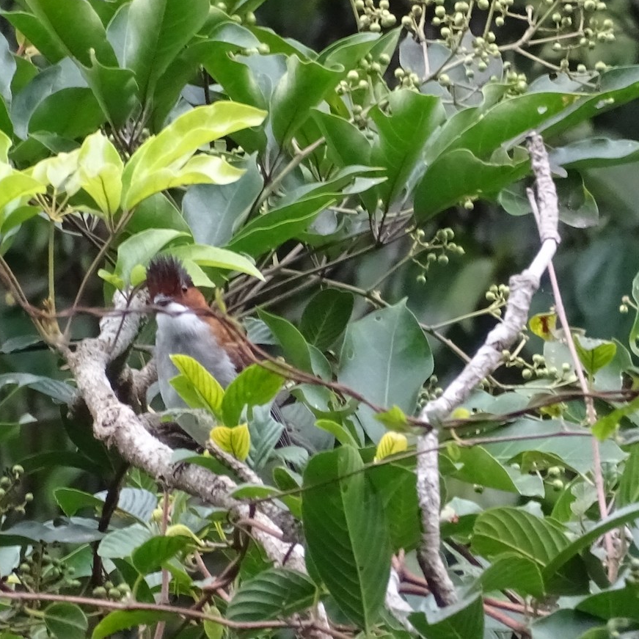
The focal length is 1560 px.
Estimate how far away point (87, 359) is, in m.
1.15
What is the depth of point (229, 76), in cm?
132.3
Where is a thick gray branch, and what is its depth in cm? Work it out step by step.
Location: (480, 372)
Edges: (431, 587), (543, 143)
Apparent size = sqrt((543 - 431)^2 + (587 - 143)^2) = 458 px
Actual size ≈ 28.3 cm
Distance from the camera = focal length * actual size / apparent size = 1560 * 28.3 / 458 = 96.4 cm
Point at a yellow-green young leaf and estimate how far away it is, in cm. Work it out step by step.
Location: (180, 149)
Edges: (124, 191), (256, 108)
Apparent size = sqrt((256 - 124)^2 + (191 - 108)^2) = 156 px
Actual size ≈ 10.8 cm
Distance from the camera = focal length * actual size / apparent size = 1560 * 10.8 / 156 = 108.0 cm
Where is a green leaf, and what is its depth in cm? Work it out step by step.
Location: (347, 534)
Edges: (327, 451), (366, 627)
Apparent size = sqrt((366 - 327)^2 + (627 - 451)^2) = 180 px
Actual size ≈ 11.1 cm
Distance from the camera = focal length * actual size / apparent size = 1560 * 11.1 / 180 = 96.2 cm
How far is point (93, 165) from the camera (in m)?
1.06
